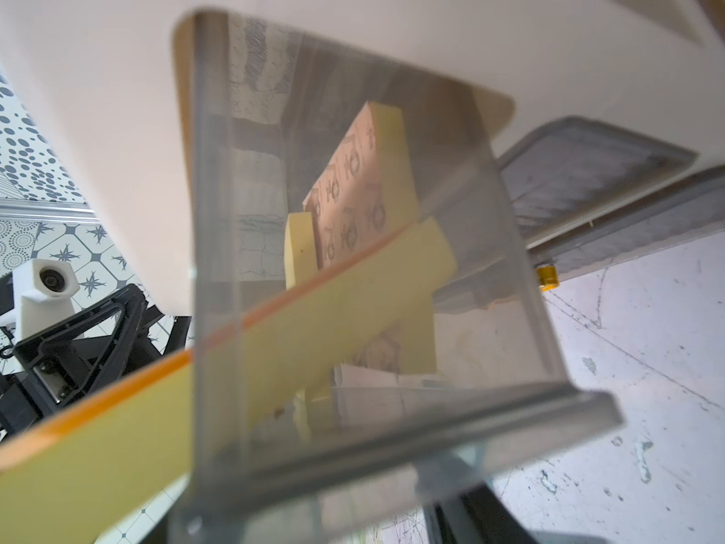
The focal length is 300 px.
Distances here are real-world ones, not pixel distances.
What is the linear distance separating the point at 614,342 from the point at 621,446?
56mm

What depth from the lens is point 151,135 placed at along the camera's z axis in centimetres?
6.4

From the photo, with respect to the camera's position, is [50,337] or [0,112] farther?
[0,112]

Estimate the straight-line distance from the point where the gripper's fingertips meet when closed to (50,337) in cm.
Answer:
20.5

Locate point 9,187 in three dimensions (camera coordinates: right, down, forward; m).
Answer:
(-0.692, -0.153, 0.520)

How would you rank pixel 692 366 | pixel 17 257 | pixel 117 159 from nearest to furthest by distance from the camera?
pixel 117 159 → pixel 692 366 → pixel 17 257

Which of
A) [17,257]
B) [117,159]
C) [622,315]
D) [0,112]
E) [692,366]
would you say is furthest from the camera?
[17,257]

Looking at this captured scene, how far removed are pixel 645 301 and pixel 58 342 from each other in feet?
1.169

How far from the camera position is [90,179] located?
7.2cm

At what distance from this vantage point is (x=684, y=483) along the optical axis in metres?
0.174

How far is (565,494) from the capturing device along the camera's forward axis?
0.223 metres

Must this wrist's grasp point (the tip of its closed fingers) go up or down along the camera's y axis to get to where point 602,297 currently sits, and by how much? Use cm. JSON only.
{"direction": "up", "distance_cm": 3.5}

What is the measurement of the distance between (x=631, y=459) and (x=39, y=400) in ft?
1.165

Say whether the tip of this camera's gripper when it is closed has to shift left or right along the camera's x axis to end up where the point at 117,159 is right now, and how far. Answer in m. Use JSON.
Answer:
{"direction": "left", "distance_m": 0.050}

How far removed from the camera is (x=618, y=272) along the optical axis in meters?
0.198

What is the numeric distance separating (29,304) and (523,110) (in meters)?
0.320

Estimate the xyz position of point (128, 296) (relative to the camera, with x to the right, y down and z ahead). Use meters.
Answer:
(-0.157, 0.015, 0.188)

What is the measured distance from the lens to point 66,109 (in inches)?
2.16

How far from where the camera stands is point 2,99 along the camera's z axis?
0.373 metres

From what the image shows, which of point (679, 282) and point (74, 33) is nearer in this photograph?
point (74, 33)

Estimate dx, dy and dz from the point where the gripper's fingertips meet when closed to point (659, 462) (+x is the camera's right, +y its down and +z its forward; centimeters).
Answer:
(16.6, 4.5, 8.7)

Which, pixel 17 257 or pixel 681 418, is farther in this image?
pixel 17 257

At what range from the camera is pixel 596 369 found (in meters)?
0.208

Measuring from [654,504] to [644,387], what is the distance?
0.057 m

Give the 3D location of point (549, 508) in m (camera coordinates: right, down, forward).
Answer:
(0.129, 0.154, 0.232)

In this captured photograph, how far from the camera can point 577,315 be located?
21.7 centimetres

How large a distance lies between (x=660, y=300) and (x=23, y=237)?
0.950 meters
